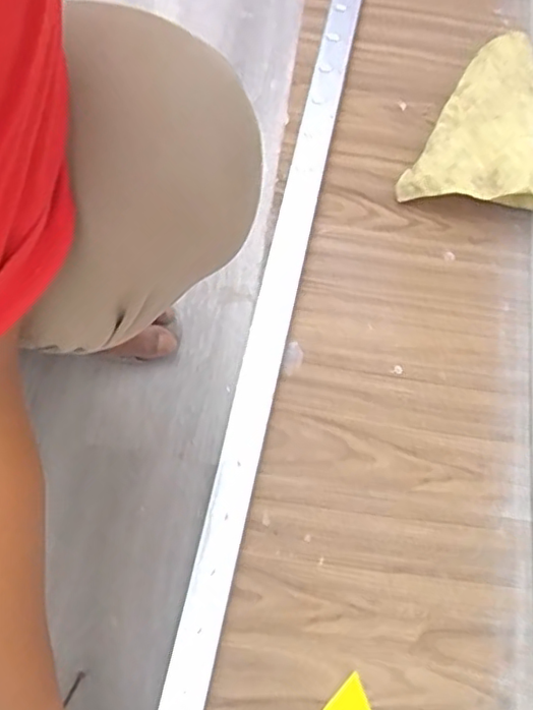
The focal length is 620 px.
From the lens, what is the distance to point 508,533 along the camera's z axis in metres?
0.606

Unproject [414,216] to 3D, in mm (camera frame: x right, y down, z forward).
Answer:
(167, -155, 746)

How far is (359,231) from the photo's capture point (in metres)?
0.731

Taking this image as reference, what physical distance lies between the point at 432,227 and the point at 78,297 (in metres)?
0.536

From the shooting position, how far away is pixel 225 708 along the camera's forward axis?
514 millimetres

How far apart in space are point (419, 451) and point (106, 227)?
17.97 inches

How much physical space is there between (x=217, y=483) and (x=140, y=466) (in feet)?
0.260

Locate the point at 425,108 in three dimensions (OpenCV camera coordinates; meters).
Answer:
(0.190, -0.295, 0.807)

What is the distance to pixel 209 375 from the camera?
25.34 inches

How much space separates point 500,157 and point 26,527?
623 millimetres

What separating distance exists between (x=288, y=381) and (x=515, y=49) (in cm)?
45.9

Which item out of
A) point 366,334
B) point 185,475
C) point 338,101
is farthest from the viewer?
point 338,101

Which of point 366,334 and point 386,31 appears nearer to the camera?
point 366,334

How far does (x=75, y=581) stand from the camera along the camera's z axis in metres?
0.550

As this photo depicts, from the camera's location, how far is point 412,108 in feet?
2.633

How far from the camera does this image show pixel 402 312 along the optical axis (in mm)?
698

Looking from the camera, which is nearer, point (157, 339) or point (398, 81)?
point (157, 339)

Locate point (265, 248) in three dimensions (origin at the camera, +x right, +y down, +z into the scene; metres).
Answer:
(-0.002, -0.115, 0.707)

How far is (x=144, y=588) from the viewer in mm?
548

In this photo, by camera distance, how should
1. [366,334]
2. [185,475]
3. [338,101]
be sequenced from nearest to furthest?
[185,475], [366,334], [338,101]

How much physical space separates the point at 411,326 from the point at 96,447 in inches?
14.08

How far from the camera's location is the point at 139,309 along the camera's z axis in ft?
1.035
